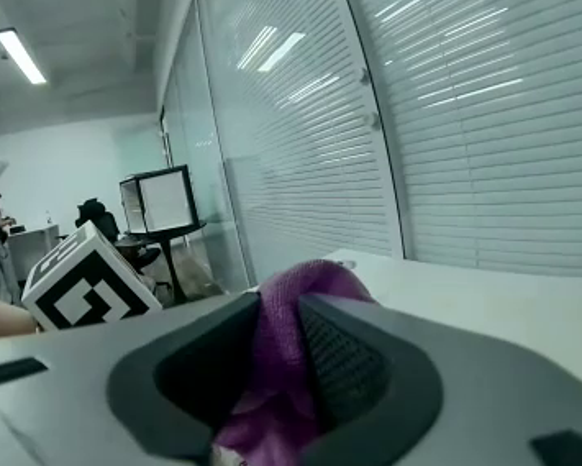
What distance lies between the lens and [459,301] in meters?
0.366

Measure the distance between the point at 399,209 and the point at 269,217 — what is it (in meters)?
0.665

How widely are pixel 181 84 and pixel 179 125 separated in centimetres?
50.8

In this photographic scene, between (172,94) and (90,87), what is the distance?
2.289 m

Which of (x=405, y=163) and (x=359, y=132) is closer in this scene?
(x=405, y=163)

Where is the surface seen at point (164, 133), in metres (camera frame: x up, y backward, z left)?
(1.573, -3.580, 2.114)

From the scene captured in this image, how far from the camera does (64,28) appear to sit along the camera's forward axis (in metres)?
1.761

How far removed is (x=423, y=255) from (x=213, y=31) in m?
1.482

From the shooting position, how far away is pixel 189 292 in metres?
2.465

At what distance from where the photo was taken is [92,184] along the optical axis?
10.792 ft

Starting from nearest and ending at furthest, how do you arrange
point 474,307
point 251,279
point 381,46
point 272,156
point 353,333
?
point 353,333, point 474,307, point 381,46, point 272,156, point 251,279

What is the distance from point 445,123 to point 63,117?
4959 millimetres

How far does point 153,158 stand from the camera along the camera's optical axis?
3.752 m

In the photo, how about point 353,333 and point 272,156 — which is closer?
point 353,333

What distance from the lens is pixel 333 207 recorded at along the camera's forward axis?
734 mm

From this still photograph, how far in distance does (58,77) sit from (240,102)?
173.54 inches

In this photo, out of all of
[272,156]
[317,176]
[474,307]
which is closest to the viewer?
[474,307]

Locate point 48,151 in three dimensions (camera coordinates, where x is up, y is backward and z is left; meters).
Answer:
(1.065, -2.813, 3.899)

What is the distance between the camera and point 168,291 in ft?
8.399

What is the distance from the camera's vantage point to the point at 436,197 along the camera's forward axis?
47.2cm

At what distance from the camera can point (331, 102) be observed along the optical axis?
59.5 centimetres

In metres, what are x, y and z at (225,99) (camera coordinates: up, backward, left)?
(0.701, -1.158, 0.352)

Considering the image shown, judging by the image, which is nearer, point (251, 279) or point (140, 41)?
point (251, 279)
